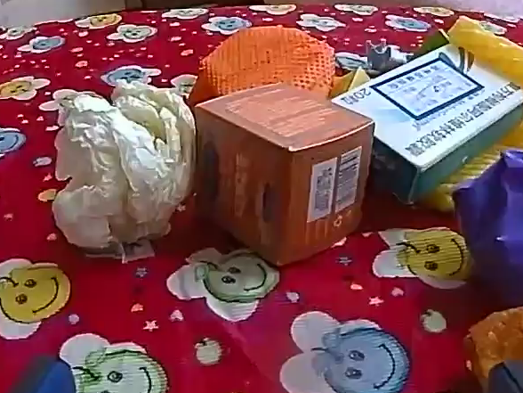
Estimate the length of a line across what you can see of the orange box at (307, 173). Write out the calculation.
Physical span ≈ 6.1 cm
Edges: (197, 177), (368, 172)
Apparent span = √((368 − 197)² + (177 − 172)²) = 171 px
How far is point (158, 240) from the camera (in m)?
0.199
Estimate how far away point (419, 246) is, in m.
0.198
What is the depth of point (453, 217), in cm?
21.2
